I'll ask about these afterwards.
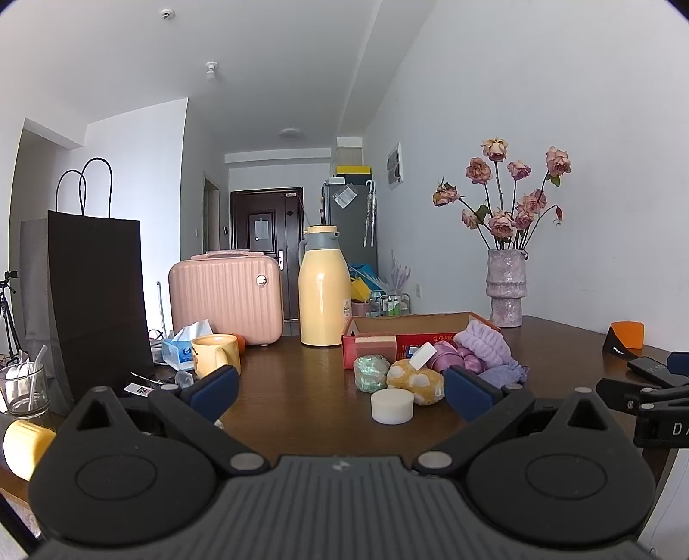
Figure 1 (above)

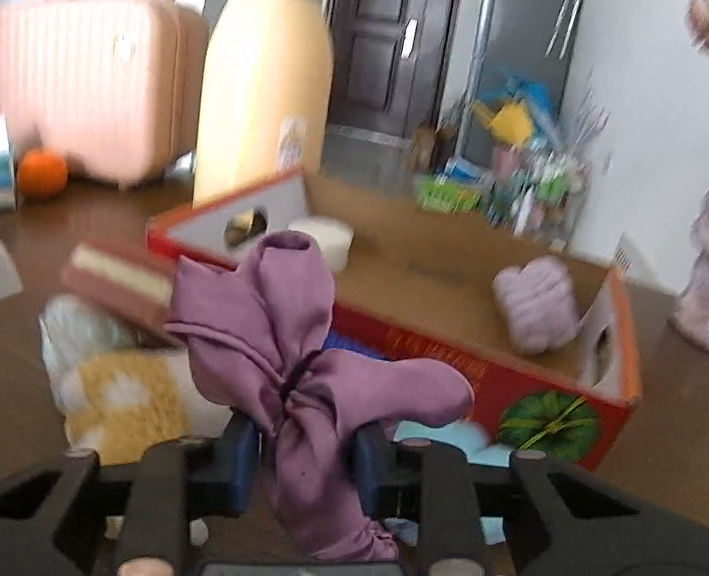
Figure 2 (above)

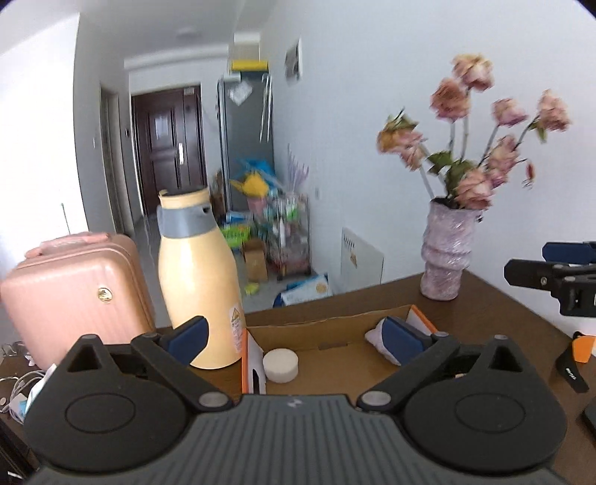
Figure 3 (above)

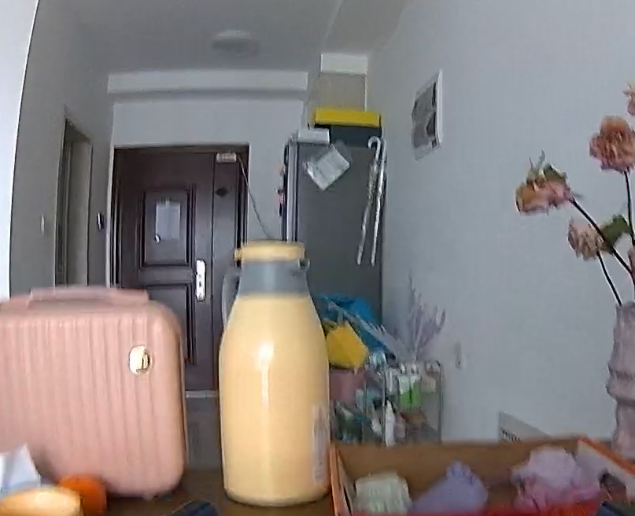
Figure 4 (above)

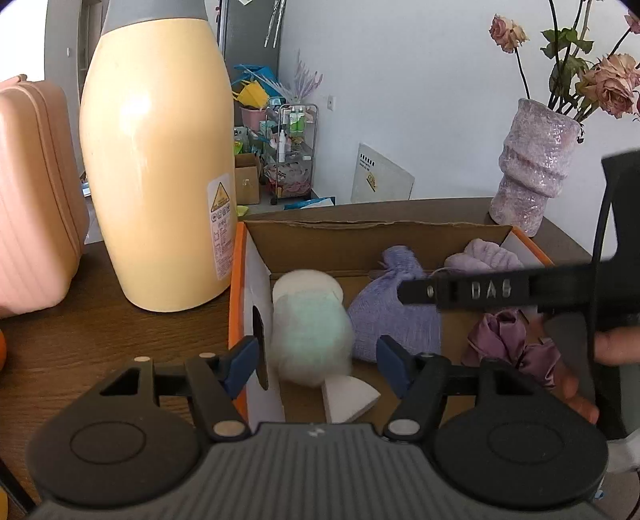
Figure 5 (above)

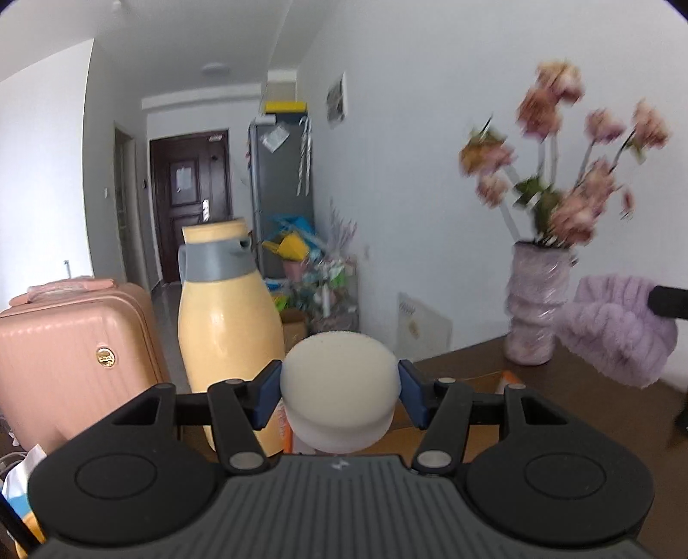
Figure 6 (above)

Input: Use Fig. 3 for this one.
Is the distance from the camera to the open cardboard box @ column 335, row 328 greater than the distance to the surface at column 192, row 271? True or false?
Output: True.
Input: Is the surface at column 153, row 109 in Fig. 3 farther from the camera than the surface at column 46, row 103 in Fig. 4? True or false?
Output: True.
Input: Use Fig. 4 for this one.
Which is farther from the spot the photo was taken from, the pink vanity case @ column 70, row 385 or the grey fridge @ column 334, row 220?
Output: The grey fridge.
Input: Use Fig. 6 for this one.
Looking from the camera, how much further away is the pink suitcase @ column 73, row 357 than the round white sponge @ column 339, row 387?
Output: 16.4 cm.
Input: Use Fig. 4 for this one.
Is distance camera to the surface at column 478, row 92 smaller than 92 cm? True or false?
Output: False.
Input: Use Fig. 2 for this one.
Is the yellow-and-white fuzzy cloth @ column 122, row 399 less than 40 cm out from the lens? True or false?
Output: True.
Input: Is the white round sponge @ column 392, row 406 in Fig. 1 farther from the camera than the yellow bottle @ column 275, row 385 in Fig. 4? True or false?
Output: False.
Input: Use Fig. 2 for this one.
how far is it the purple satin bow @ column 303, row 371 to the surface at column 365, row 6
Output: 488.8 cm.
